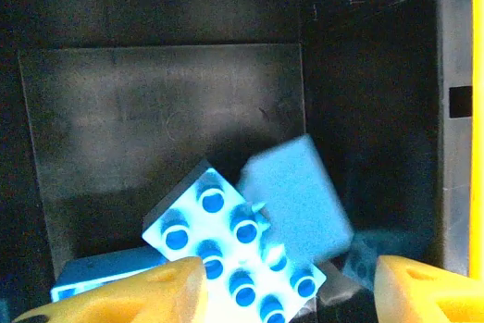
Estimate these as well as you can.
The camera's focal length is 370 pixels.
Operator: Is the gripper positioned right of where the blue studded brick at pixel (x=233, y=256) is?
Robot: yes
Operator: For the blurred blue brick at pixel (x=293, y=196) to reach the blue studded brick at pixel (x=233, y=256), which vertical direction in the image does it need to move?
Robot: down
